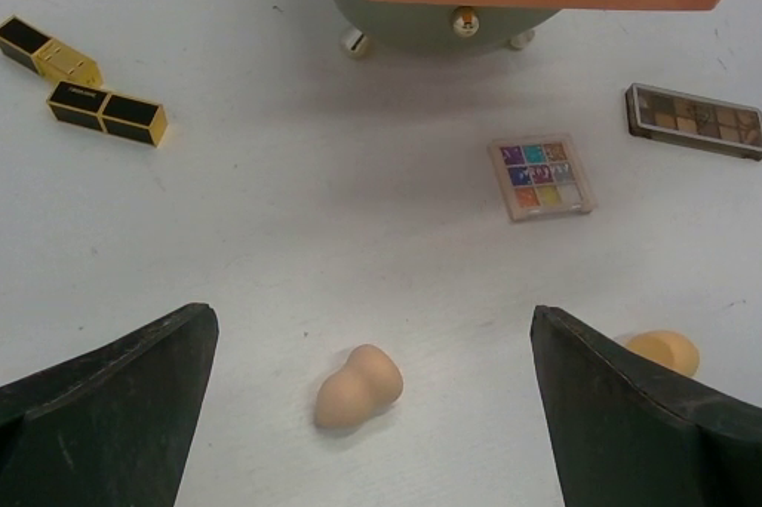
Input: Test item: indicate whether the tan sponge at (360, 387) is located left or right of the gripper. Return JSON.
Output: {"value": "left"}
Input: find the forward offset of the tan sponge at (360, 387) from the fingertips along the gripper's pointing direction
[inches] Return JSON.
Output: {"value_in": 2.9}
